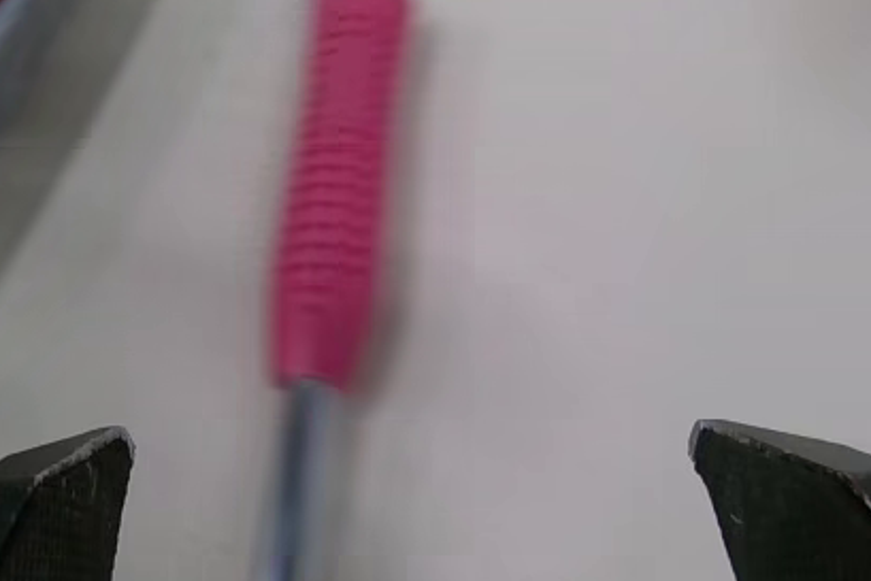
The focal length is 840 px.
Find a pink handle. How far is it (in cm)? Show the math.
Pixel: (335, 192)
Opposite edges: (291, 175), (384, 187)
Span in pixels = sqrt((384 - 291)^2 + (187 - 175)^2) = 94 px
Actual span: about 2.0 cm
Depth = focal length * actual span / span in pixels = 840 * 2.0 / 94 = 17.9 cm
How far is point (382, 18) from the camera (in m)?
0.191
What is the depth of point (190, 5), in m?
0.196
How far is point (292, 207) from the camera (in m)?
0.172
